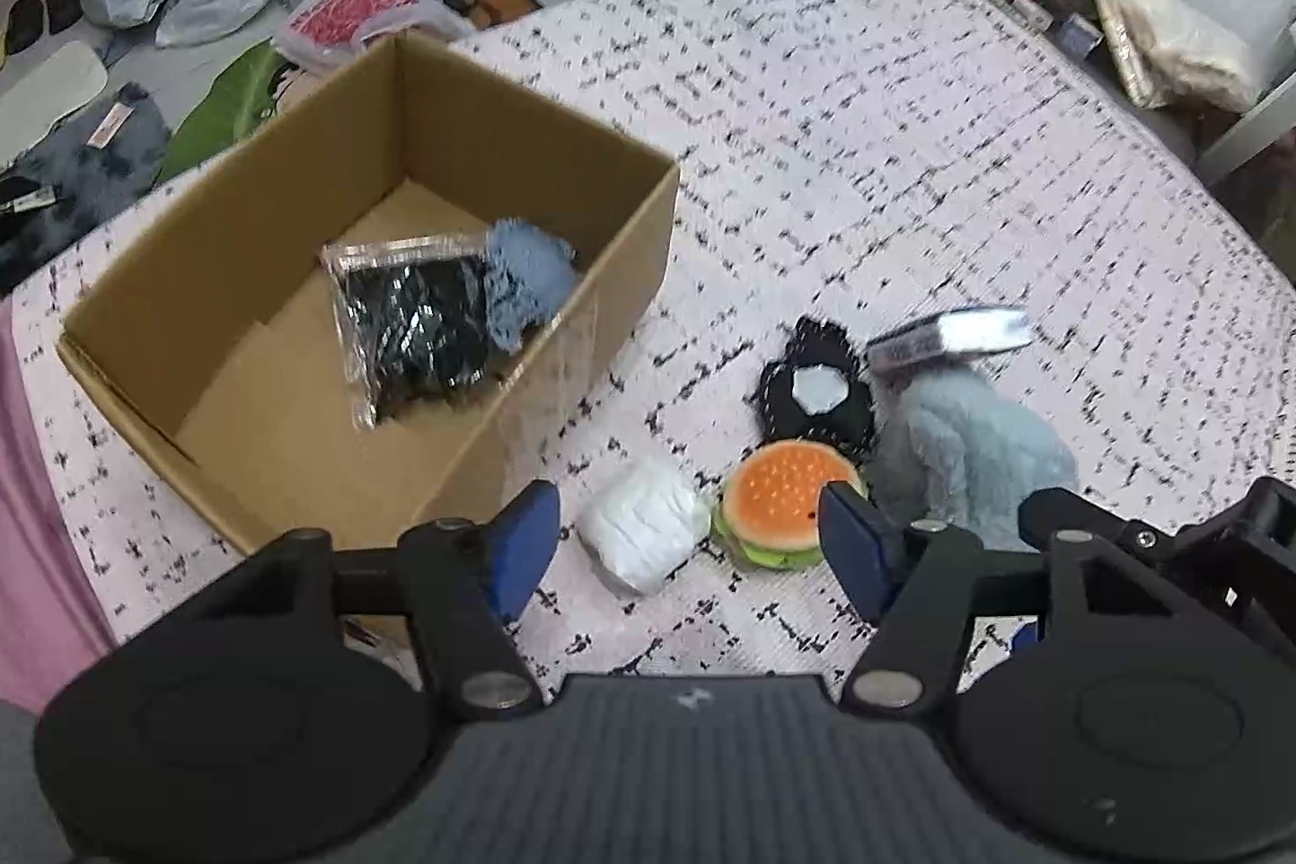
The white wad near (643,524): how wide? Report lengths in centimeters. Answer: About 4.9 cm across.
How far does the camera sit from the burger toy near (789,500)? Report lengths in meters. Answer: It's roughly 0.247 m from the lens.
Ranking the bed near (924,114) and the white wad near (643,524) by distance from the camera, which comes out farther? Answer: It would be the bed.
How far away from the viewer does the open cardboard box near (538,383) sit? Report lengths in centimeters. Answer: 20.5 cm from the camera.
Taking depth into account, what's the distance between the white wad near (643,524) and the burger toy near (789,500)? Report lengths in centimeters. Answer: Looks like 5.6 cm.
